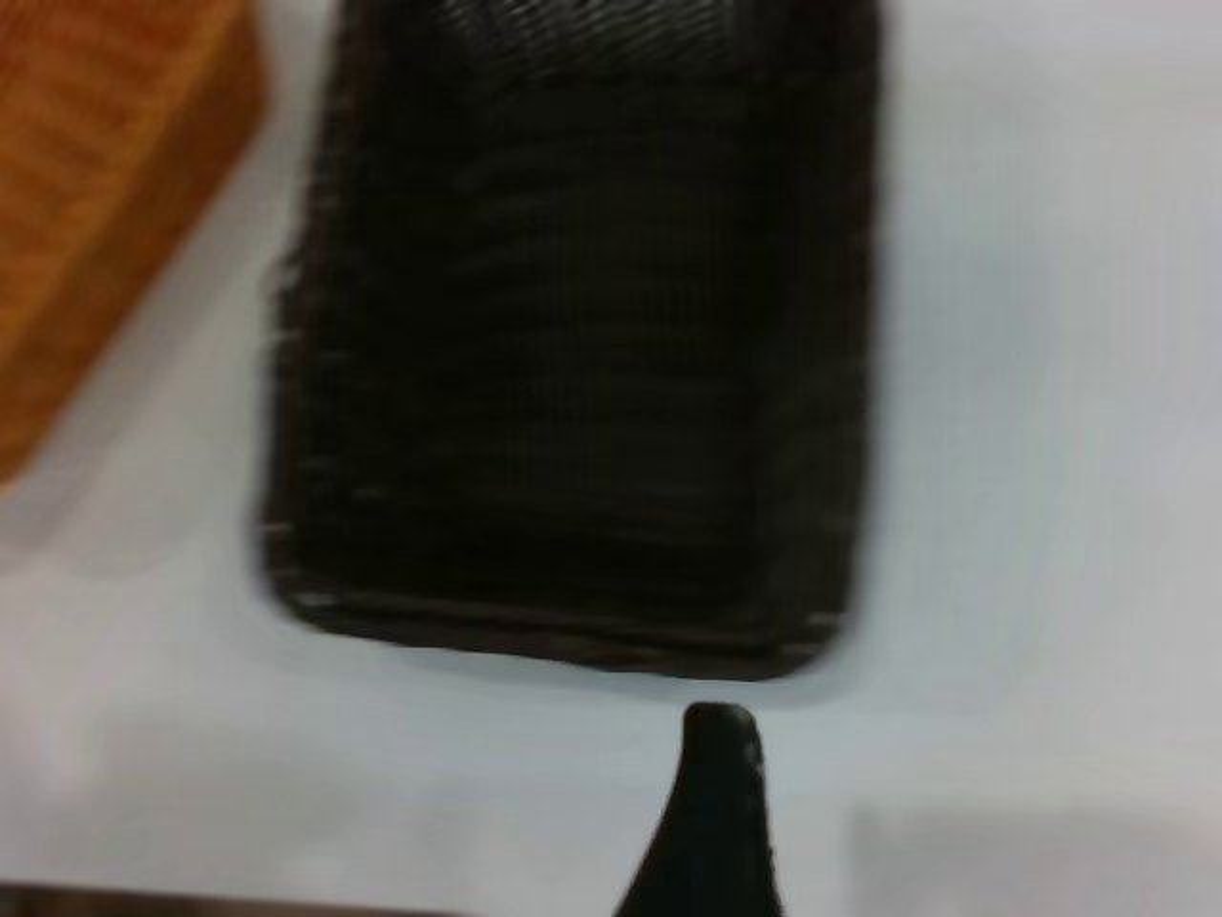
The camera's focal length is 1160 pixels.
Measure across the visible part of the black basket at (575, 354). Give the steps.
Real span ≈ 22.0 cm
Edge pixels: (283, 306), (868, 343)
Apparent span = sqrt((868 - 283)^2 + (343 - 306)^2) = 586 px
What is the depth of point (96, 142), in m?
0.587
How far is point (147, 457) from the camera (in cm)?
54.2
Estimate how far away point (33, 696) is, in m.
0.520
